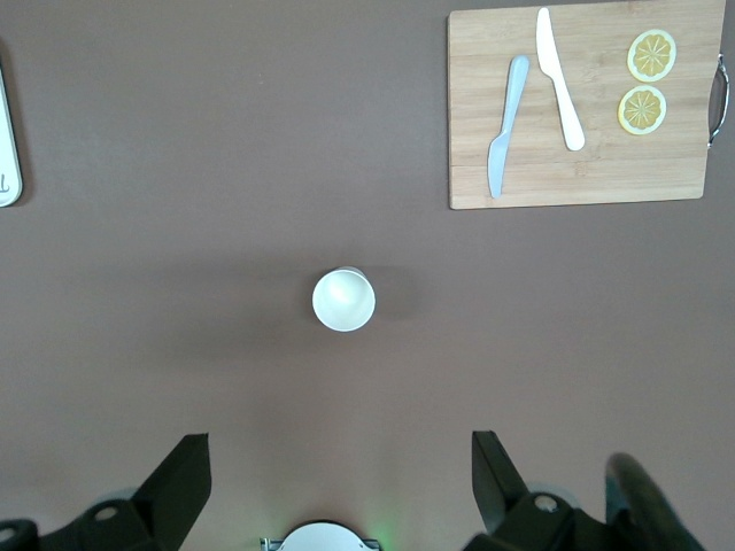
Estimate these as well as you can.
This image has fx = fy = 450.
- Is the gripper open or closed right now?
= The gripper is open, with its two fingers spread wide apart.
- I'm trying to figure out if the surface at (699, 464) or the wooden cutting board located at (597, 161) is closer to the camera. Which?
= wooden cutting board located at (597, 161)
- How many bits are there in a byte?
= Eight bits
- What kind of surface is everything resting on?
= Everything rests on a plain, smooth grayish-brown surface.
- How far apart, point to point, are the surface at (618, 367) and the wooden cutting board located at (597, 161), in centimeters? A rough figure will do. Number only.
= 30
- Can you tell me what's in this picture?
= A robot gripper's dark fingers reach in over a table with a small white cup and a wooden board that holds two knives and two lemon slices.
